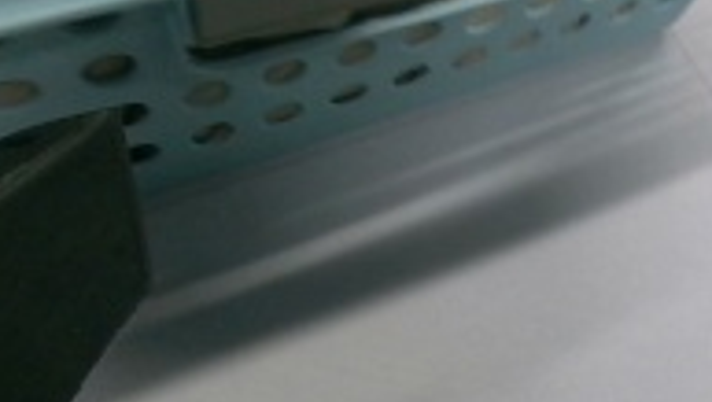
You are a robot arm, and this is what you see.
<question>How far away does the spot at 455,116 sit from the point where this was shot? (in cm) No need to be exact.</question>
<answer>About 20cm.</answer>
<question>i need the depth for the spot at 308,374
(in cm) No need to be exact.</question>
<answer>About 17cm.</answer>
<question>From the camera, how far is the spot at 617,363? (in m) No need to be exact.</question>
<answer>About 0.17m.</answer>
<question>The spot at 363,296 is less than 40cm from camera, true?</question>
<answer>Yes.</answer>
